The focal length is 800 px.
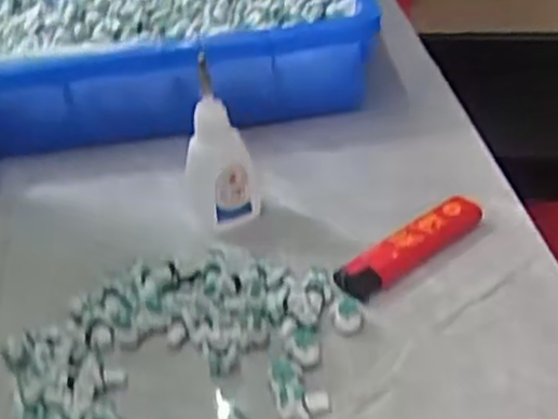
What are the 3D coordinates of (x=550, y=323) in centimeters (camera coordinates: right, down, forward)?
(10.9, 4.6, 32.6)

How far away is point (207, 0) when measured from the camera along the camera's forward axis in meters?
0.596

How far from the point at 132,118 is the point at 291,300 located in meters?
0.190

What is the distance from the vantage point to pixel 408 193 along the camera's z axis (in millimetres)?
415

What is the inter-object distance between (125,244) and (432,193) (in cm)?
15.8

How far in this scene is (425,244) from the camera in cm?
36.2

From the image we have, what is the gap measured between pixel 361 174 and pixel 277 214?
0.054m

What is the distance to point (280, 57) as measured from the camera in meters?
0.447

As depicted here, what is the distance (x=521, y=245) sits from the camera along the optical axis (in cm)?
36.9

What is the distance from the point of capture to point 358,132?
46.4 centimetres

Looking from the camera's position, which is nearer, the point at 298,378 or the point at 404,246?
the point at 298,378

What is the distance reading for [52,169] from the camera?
475 mm

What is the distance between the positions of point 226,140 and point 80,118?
0.430 feet

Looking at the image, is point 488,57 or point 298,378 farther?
point 488,57

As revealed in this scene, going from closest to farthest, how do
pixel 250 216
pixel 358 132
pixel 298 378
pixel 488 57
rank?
pixel 298 378
pixel 250 216
pixel 358 132
pixel 488 57

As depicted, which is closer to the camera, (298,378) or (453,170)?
(298,378)

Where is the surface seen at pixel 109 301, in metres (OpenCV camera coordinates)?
(-0.077, 0.042, 0.356)

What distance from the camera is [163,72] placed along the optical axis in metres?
0.451

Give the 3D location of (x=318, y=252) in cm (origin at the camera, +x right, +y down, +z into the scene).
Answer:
(1.9, 2.1, 38.2)

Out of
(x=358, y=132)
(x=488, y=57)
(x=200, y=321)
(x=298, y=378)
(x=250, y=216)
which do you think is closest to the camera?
(x=298, y=378)

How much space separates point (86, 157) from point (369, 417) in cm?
26.1

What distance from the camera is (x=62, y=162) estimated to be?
0.478 meters

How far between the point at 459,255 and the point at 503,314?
0.133 ft
